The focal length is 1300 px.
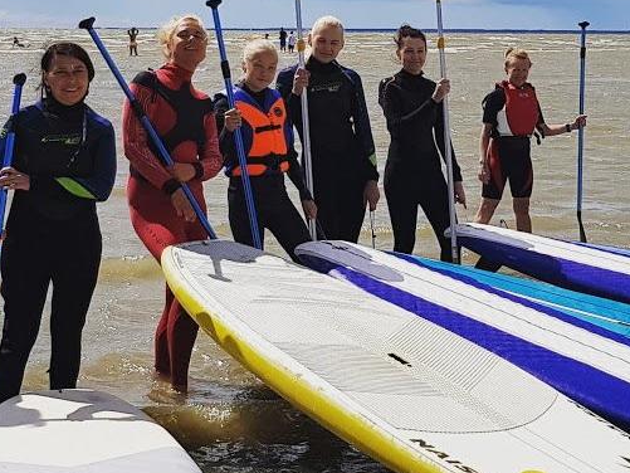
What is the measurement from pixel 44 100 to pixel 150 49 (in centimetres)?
5922

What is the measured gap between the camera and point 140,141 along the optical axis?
19.3 ft

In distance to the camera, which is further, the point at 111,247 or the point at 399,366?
the point at 111,247

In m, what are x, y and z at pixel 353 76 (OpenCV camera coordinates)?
(0.22, -0.89, 7.21)

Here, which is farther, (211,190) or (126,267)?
(211,190)

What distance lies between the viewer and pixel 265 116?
6.64 meters

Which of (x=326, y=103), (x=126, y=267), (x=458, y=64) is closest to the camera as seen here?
(x=326, y=103)

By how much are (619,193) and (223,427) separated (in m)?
8.09

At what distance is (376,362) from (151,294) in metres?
3.53

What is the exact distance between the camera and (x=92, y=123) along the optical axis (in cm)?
523

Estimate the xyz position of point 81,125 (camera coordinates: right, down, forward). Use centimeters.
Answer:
(-91, -44, 520)

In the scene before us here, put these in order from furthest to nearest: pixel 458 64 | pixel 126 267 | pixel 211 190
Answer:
pixel 458 64 → pixel 211 190 → pixel 126 267

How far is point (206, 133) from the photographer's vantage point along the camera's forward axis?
6041 mm

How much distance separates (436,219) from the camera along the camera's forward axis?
795 centimetres

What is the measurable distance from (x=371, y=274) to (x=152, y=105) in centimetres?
143

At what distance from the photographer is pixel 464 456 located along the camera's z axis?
4.51m

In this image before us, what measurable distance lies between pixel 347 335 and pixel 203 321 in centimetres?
61

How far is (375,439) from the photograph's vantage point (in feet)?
15.2

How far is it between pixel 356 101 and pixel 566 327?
6.12 ft

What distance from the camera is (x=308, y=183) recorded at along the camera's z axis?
23.6ft

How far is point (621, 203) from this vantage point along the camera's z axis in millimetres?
12199

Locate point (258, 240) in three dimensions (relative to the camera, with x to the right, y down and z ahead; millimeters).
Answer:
(-279, 21, 6662)

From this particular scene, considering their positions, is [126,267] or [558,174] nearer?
[126,267]
